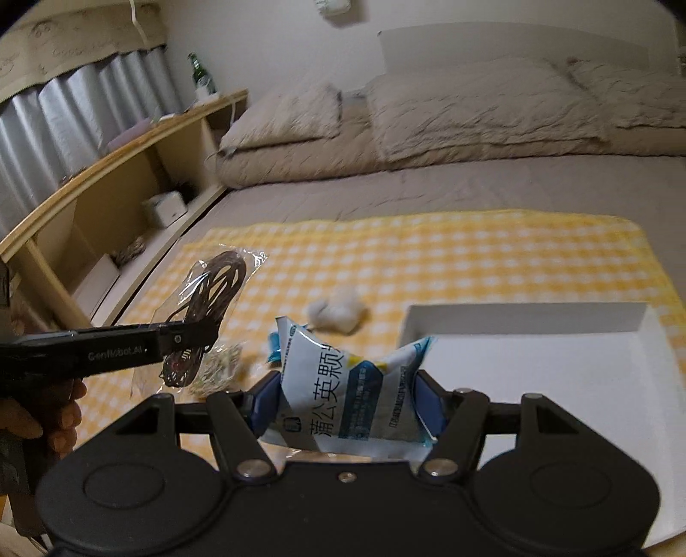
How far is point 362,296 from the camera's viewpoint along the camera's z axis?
1.542 ft

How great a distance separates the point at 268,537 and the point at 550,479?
0.052 metres

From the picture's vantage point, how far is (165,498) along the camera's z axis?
4.1cm

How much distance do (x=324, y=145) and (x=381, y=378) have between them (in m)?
0.855

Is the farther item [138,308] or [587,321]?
[138,308]

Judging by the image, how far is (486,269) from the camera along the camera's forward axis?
1.437 ft

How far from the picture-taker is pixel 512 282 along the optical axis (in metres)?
0.405

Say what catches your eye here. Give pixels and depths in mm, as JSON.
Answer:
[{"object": "white-and-blue sachet", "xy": [347, 399], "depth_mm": 118}, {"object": "white box", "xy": [558, 386], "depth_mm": 275}]

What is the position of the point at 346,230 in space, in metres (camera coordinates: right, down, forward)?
(-0.007, -0.130, 0.615)

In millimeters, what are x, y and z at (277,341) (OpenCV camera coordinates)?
(-100, 62, 433)

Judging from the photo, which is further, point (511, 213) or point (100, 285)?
point (100, 285)

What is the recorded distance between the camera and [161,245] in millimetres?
705

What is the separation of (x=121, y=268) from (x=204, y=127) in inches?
19.86

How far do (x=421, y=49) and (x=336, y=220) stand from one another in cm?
77.4

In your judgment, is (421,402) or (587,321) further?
(587,321)

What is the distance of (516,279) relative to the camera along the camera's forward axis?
406 mm

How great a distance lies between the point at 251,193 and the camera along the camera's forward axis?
0.892m

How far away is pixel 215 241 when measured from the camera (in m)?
0.692
